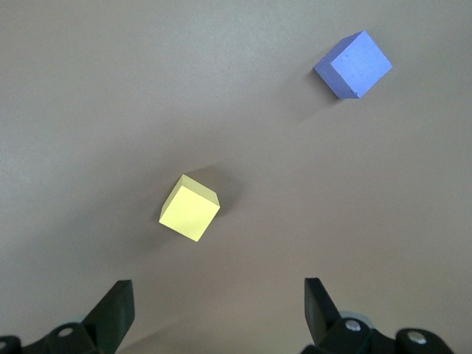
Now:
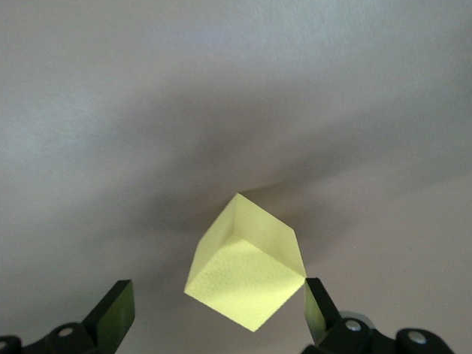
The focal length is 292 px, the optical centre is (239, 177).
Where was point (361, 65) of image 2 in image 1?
[237, 105]
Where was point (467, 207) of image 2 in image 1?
[301, 171]
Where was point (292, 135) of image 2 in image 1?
[209, 141]
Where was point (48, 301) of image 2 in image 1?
[62, 261]
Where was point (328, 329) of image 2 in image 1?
on the gripper
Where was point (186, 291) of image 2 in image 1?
[159, 223]
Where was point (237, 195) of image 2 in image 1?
[183, 175]
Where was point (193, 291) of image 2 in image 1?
[163, 222]
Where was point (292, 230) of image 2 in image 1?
[215, 193]
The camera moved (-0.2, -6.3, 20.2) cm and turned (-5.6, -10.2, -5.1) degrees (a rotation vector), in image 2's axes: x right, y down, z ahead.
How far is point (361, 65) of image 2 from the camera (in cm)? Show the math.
Match in image 1: (237, 105)
Lens distortion: small
With the camera's turn undone = (237, 105) rotated by (5.6, 10.2, 5.1) degrees = (298, 75)
Shift in x = 298 - 361 = -63 px
Pixels from centre = 298 - 239 = 59 px
Depth = (focal length * move right - pixels from centre * move ahead) / shift = (292 * (-0.2) - 59 * 20.2) / (-63) = (-58.4 - 1191.8) / (-63) = -1250.2 / (-63) = 19.8 cm
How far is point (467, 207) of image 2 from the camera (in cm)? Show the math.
Match in image 1: (301, 171)
Lens distortion: small
With the camera's turn undone = (301, 171) rotated by (5.6, 10.2, 5.1) degrees = (360, 149)
Shift in x = 360 - 467 = -107 px
Pixels from centre = 360 - 239 = 121 px
Depth = (focal length * move right - pixels from centre * move ahead) / shift = (292 * (-0.2) - 121 * 20.2) / (-107) = (-58.4 - 2444.2) / (-107) = -2502.6 / (-107) = 23.4 cm
